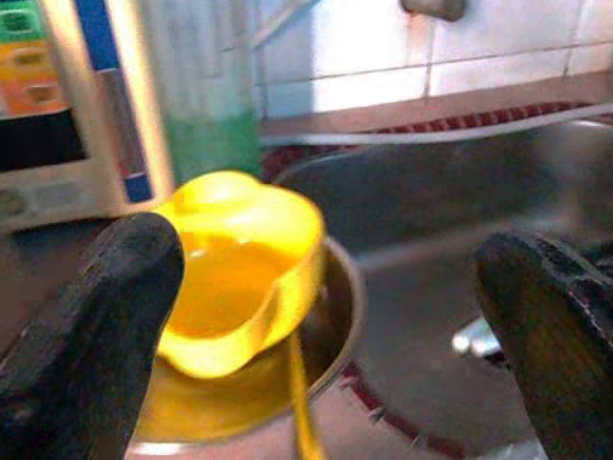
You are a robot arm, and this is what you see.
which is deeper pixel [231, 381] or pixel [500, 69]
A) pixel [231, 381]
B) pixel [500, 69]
B
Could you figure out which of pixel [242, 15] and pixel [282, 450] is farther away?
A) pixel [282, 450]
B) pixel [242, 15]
B
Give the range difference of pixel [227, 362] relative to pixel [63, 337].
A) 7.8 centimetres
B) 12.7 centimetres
B
